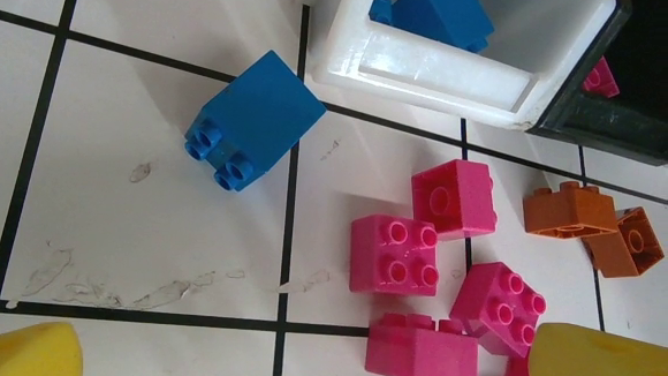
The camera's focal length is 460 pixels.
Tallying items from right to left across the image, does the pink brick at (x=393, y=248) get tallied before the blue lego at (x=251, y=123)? yes
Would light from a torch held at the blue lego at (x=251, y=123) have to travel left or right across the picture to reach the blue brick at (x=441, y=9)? right
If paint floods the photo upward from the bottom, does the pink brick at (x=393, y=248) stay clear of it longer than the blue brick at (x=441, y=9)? no
